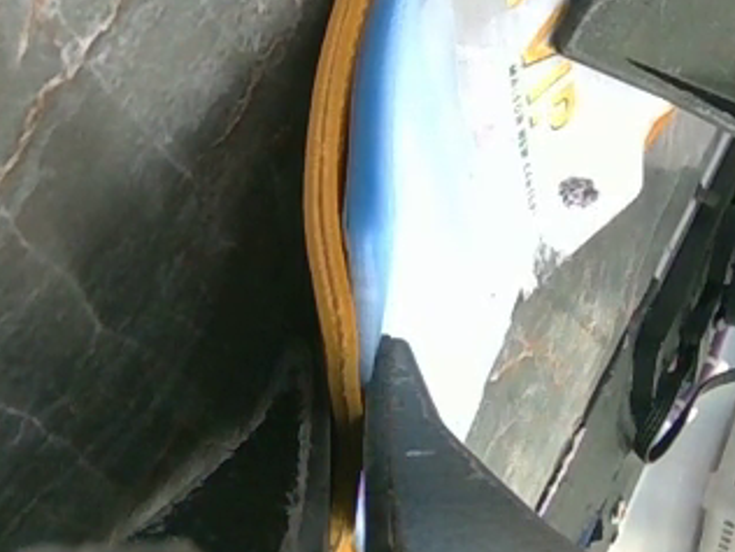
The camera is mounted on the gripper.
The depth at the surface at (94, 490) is 118 mm.
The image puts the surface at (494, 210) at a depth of 178 mm.
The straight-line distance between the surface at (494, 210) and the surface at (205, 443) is 70 mm.
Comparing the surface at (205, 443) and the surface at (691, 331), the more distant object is the surface at (691, 331).
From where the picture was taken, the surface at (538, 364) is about 271 mm away.
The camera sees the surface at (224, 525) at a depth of 81 mm.
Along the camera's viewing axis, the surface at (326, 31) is 130 mm out.
